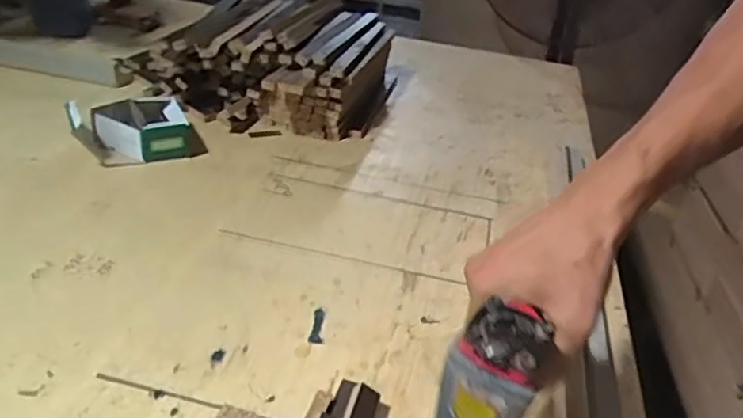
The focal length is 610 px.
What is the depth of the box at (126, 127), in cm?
83.8
